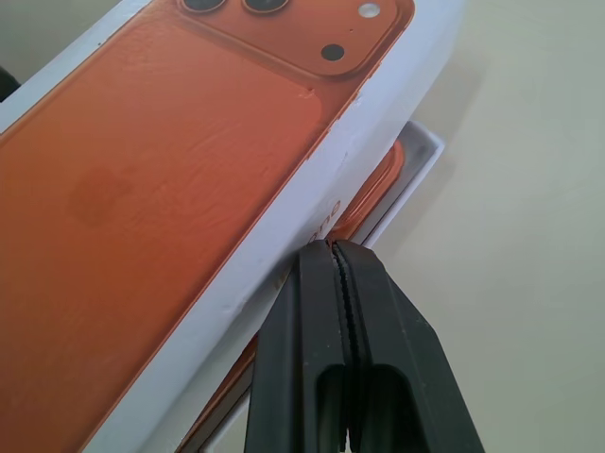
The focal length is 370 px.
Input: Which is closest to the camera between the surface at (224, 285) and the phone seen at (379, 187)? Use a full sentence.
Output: In the comparison between the surface at (224, 285) and the phone seen at (379, 187), the closer to the camera is the surface at (224, 285).
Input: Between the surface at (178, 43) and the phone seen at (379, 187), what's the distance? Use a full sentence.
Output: The distance from the surface at (178, 43) to the phone seen at (379, 187) is 77 millimetres.
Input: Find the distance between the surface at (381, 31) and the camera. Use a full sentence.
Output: Seen from the camera, the surface at (381, 31) lies at a depth of 96 millimetres.
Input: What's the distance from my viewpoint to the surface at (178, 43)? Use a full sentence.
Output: The estimated depth of the surface at (178, 43) from the camera is 105 millimetres.
